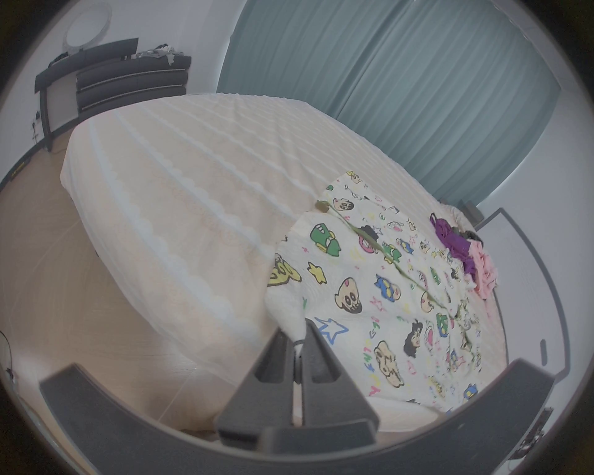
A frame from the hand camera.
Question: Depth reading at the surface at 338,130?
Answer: Roughly 78.4 centimeters

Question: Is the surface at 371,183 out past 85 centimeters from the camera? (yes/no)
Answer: No

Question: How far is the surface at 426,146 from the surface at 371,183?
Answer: Roughly 129.7 centimeters

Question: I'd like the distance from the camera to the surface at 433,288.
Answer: Roughly 26.7 centimeters

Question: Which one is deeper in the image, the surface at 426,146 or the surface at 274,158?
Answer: The surface at 426,146

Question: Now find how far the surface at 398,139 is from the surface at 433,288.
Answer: Roughly 147.3 centimeters

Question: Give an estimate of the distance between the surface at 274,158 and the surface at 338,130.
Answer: Roughly 70.9 centimeters

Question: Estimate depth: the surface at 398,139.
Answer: Roughly 116.2 centimeters

